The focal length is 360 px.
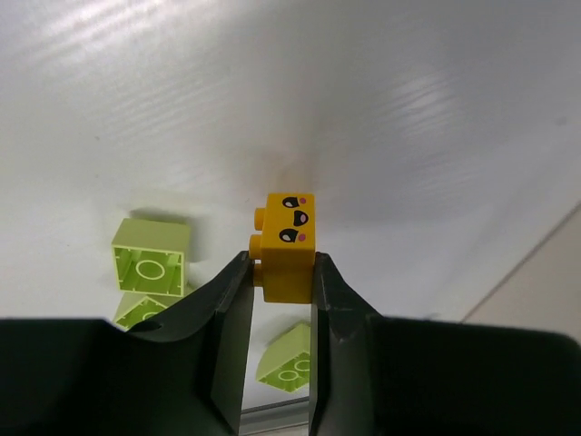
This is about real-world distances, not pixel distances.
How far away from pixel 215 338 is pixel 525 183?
0.163 m

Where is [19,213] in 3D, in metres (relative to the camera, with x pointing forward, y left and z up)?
(0.167, 0.128, 0.004)

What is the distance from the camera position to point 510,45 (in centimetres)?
13.0

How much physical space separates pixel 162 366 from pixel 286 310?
174mm

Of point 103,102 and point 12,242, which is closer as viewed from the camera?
point 103,102

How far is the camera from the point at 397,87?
138 millimetres

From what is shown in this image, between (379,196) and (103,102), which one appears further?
(379,196)

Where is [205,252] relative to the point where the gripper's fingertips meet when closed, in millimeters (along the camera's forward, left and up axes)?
(39, 39, 0)

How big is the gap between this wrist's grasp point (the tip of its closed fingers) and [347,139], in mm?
59

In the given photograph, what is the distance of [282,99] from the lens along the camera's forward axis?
13.9 cm

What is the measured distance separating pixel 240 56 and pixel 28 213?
12.6 cm

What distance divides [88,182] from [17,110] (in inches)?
1.45

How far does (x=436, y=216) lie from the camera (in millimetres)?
180

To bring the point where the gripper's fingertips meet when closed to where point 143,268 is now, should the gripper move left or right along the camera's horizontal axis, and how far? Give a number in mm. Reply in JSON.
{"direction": "left", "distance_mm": 63}

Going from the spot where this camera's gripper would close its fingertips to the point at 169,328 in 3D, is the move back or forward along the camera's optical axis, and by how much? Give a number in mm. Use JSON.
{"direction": "back", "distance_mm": 79}

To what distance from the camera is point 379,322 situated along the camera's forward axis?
1.34 inches

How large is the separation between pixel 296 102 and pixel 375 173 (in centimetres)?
4.9

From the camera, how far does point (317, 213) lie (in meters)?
0.175

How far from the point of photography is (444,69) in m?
0.134

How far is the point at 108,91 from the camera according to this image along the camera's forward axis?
0.438 feet

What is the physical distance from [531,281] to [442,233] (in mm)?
60

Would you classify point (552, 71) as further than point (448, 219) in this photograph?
No

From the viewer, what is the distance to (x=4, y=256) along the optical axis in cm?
18.4

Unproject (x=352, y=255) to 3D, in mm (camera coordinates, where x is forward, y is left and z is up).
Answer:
(195, -34, -19)

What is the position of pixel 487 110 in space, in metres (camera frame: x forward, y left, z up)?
(0.145, -0.081, 0.046)
